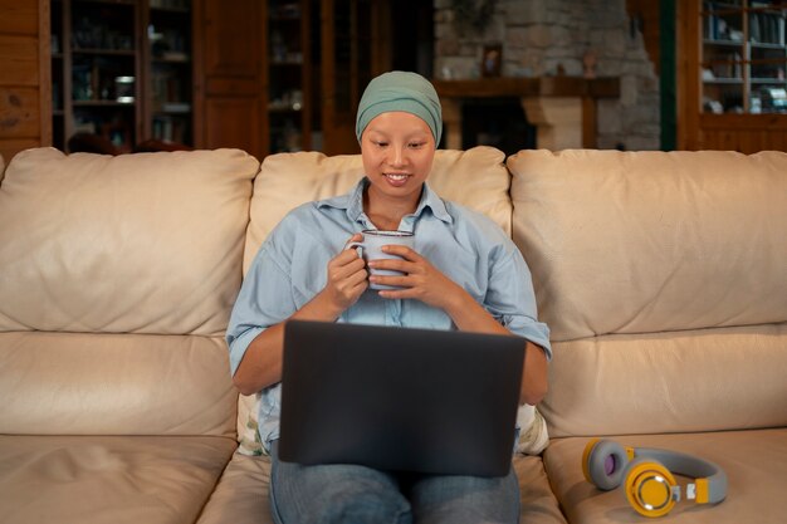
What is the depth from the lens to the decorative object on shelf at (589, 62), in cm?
921.1
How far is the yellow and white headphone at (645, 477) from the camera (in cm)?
185.8
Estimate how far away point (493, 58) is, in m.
9.266
